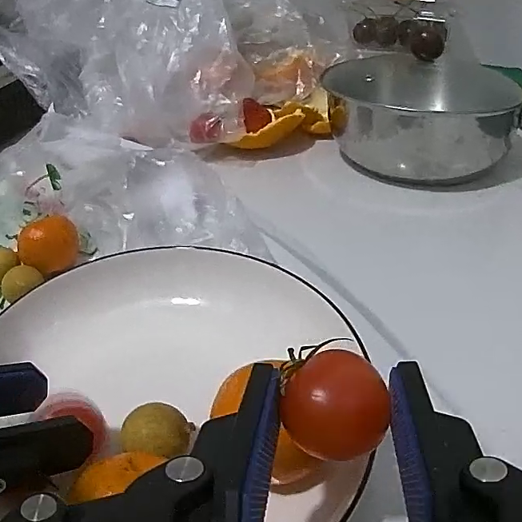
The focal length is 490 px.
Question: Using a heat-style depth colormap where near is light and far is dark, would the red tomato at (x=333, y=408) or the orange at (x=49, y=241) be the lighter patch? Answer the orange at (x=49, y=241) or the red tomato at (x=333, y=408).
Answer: the red tomato

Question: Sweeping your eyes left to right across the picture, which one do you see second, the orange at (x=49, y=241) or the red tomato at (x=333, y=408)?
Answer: the red tomato

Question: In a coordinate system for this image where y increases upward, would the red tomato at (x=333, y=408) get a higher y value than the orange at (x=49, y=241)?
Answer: no

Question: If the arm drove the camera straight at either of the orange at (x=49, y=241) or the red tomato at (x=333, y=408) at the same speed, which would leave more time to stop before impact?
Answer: the orange

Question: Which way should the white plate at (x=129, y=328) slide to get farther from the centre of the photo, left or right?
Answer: left

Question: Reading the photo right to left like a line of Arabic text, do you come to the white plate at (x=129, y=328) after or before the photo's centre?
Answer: after

